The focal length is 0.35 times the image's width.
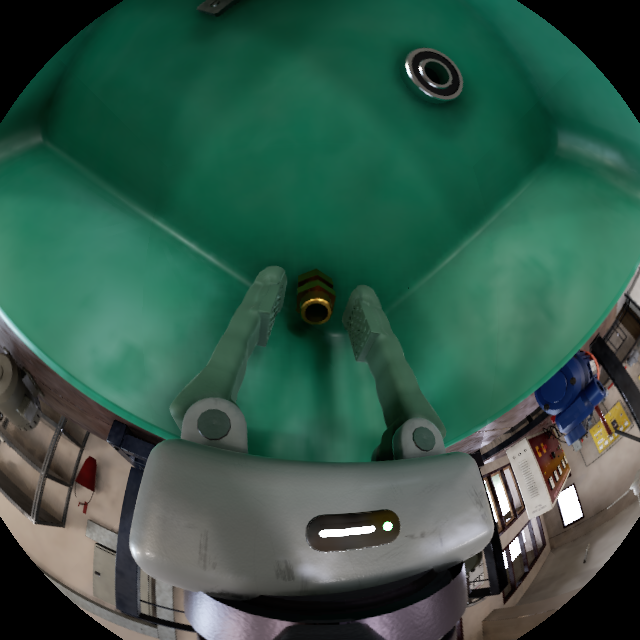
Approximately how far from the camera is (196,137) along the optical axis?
0.296 feet

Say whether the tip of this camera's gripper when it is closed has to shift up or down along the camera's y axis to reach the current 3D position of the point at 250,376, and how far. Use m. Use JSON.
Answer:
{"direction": "down", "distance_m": 0.046}

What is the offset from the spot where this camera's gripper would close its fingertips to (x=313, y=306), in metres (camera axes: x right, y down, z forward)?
(-0.002, 0.004, 0.020)

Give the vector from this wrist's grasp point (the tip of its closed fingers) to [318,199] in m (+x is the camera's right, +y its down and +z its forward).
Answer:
(0.001, -0.061, -0.010)

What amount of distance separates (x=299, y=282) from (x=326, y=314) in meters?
0.029

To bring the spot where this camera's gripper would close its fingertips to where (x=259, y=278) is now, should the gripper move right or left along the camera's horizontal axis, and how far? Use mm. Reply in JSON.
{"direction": "left", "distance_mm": 29}

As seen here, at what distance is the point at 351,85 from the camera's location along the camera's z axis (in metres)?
0.079

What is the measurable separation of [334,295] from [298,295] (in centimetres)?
2.3

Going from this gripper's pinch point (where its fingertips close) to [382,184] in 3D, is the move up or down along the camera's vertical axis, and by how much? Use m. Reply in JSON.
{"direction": "up", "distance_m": 0.071}

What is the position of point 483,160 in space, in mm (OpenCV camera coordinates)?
(117, -114, 103)

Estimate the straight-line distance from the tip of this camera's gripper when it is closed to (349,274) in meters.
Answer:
0.039

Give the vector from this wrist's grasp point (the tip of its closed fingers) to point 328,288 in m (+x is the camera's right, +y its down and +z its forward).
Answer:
(0.008, -0.007, 0.008)

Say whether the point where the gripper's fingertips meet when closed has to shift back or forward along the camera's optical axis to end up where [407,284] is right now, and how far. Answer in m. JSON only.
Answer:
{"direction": "forward", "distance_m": 0.031}

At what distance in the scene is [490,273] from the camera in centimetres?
12.2

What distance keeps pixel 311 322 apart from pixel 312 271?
3.7 centimetres

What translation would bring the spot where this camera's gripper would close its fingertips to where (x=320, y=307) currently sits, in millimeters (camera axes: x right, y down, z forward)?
(3, 5, 18)

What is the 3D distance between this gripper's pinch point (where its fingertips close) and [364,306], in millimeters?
31

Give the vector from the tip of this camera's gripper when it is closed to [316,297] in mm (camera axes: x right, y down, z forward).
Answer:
(0, 0, -3)

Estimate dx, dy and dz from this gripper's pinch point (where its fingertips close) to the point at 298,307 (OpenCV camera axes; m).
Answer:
(-0.012, 0.005, 0.011)

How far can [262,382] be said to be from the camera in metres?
0.127
